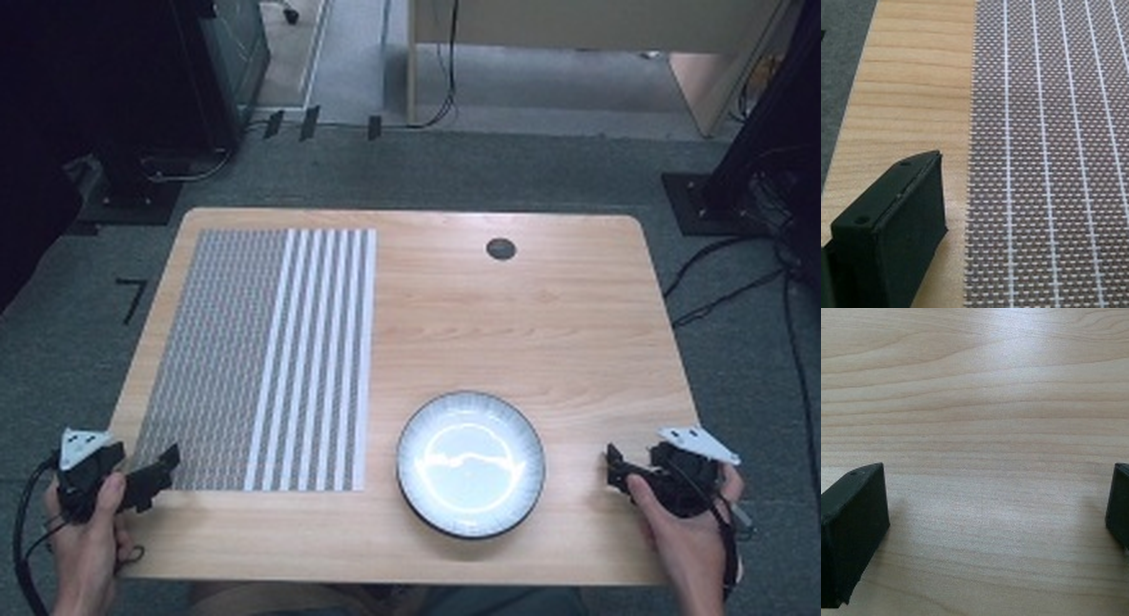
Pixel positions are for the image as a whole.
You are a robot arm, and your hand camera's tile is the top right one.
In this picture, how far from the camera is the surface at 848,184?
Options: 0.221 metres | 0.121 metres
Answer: 0.121 metres
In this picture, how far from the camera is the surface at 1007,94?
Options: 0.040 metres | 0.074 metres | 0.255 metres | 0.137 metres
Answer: 0.137 metres
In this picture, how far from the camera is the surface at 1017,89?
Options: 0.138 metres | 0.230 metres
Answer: 0.138 metres
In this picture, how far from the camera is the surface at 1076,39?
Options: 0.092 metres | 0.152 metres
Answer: 0.152 metres
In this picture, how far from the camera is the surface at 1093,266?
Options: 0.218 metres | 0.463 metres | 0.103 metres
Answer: 0.103 metres
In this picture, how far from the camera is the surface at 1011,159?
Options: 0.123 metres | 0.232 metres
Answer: 0.123 metres
